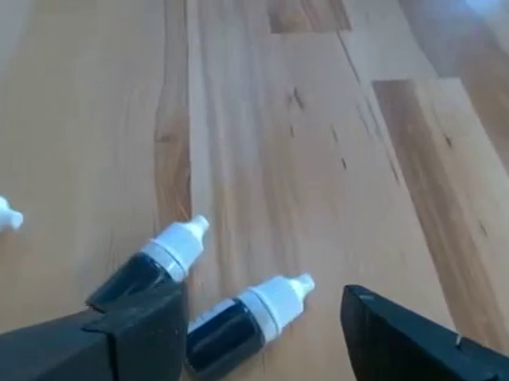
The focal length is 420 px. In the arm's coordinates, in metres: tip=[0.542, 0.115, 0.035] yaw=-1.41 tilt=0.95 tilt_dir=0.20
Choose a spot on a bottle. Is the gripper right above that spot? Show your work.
Bottle: at (242, 324)
Spot straight below the gripper: (270, 330)
Gap right in the image ≈ -0.009 m
Gap up in the image ≈ 0.001 m
Image right, in the arm's axes = (cos(yaw), sin(yaw)) = (cos(-1.41), sin(-1.41)) = (0.160, -0.987)
Image up, in the arm's axes = (-sin(yaw), cos(yaw)) = (0.987, 0.160)
Move = gap right × image right + gap up × image up = -0.009 × (0.160, -0.987) + 0.001 × (0.987, 0.160) = (0.000, 0.009) m
New position = tip + move = (0.542, 0.115) + (0.000, 0.009) = (0.542, 0.124) m
Length of the move = √(0.000² + 0.009²) = 0.009 m
Lined up (within 0.02 m)? 0.009 < 0.02, so yes
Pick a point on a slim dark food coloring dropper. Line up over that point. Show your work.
Slim dark food coloring dropper: at (159, 265)
Spot straight below the gripper: (270, 330)
Gap right in the image ≈ -0.035 m
Gap up in the image ≈ 0.021 m
Image right, in the arm's axes = (cos(yaw), sin(yaw)) = (cos(-1.41), sin(-1.41)) = (0.160, -0.987)
Image up, in the arm's axes = (-sin(yaw), cos(yaw)) = (0.987, 0.160)
Move = gap right × image right + gap up × image up = -0.035 × (0.160, -0.987) + 0.021 × (0.987, 0.160) = (0.015, 0.038) m
New position = tip + move = (0.542, 0.115) + (0.015, 0.038) = (0.557, 0.153) m
Length of the move = √(0.015² + 0.038²) = 0.041 m
Lined up before the move (within 0.02 m)? 0.041 ≥ 0.02, so no
